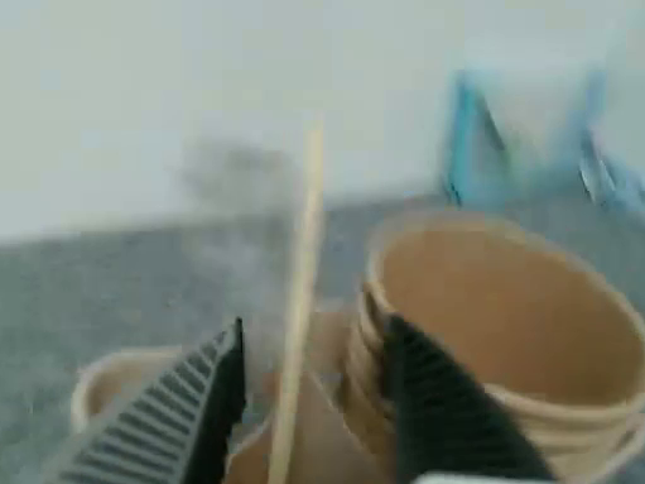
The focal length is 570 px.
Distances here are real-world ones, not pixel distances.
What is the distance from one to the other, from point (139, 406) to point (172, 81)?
1.178 feet

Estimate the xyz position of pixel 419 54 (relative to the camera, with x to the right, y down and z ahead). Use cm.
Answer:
(8.1, -15.5, 48.0)

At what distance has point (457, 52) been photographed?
494 mm

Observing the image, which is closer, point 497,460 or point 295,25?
point 497,460

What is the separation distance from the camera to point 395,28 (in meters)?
0.456

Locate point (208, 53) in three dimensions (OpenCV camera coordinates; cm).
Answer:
(-8.2, -13.6, 40.9)

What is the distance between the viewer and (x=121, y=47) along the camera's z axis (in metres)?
0.383

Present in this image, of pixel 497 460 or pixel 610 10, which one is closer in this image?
pixel 497 460

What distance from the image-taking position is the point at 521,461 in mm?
83

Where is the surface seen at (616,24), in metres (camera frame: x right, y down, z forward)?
(0.272, -0.202, 0.545)

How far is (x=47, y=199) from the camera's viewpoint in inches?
16.71

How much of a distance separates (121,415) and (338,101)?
1.365 ft

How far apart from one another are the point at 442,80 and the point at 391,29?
7.6 centimetres

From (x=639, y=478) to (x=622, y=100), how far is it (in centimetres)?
37.3

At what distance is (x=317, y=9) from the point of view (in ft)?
1.379

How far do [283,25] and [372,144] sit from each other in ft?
0.473

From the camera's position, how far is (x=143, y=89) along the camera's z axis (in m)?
0.407

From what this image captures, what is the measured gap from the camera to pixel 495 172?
1.794 feet

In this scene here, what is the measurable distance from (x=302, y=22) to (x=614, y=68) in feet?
1.045

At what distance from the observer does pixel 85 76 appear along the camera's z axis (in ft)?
1.265

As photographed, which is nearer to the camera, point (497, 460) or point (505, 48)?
point (497, 460)
